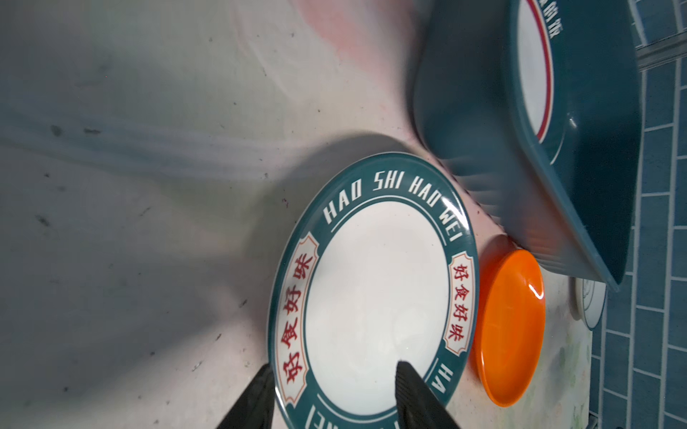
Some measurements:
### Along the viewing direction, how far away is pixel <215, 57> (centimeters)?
About 10.8 centimetres.

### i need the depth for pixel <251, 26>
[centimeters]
About 11.6 centimetres.

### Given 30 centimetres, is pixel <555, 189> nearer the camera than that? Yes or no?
Yes.

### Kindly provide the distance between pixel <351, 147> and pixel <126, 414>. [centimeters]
About 15.9 centimetres.

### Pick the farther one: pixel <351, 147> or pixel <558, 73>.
Pixel <558, 73>.

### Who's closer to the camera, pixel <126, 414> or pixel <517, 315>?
Pixel <126, 414>.

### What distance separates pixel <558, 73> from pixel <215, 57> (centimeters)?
About 38.9 centimetres.

